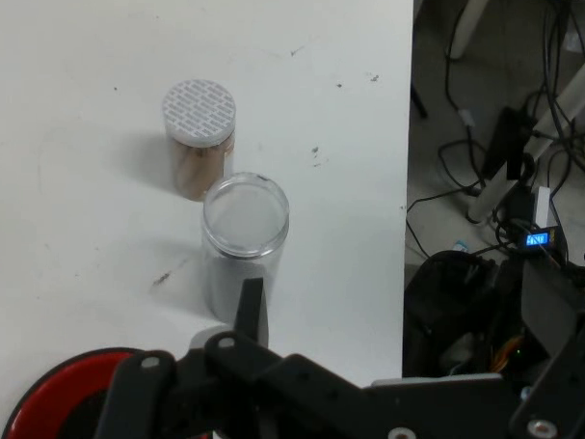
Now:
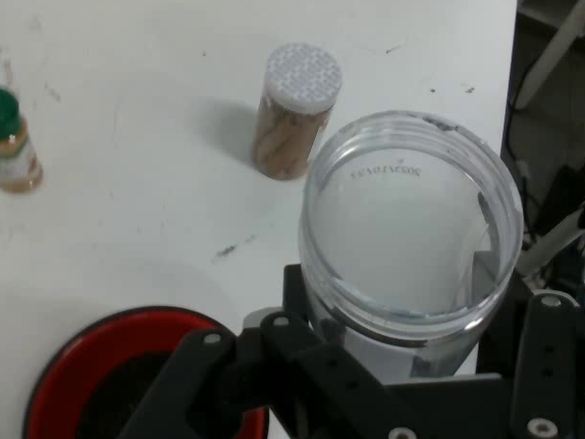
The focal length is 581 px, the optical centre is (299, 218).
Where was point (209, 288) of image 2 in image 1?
[150, 317]
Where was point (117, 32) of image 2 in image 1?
[27, 82]
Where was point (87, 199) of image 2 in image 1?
[24, 253]
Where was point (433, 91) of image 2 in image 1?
[339, 86]
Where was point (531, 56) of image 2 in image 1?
[460, 3]
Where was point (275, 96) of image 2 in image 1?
[175, 136]
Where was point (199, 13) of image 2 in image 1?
[104, 48]
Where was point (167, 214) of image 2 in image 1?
[101, 254]
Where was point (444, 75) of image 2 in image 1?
[349, 67]
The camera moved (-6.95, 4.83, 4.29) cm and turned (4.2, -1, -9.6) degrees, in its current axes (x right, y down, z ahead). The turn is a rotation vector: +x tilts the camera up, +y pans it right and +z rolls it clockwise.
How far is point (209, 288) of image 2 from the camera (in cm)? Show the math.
In image 1: (150, 317)
Lens distortion: small
Corrected for the turn = (150, 317) rotated by (-4.2, 1, 9.6) degrees = (141, 335)
Shift in x = 141 - 209 = -68 px
Pixels from centre = 141 - 299 = -158 px
Depth = (focal length · move right - pixels from centre · move ahead) / shift = (581 · (-6.95) - (-158) · 4.29) / (-68) = (-4037.95 - (-677.82)) / (-68) = -3360.13 / (-68) = 49.4 cm
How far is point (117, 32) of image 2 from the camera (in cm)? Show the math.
In image 1: (27, 82)
Lens distortion: small
Corrected for the turn = (27, 82) rotated by (-4.2, 1, 9.6) degrees = (66, 86)
Shift in y = 86 - 32 = 54 px
Pixels from centre = 86 - 218 = -132 px
Depth = (focal length · move down - pixels from centre · move ahead) / shift = (581 · 4.83 - (-132) · 4.29) / 54 = (2806.23 - (-566.28)) / 54 = 3372.51 / 54 = 62.5 cm
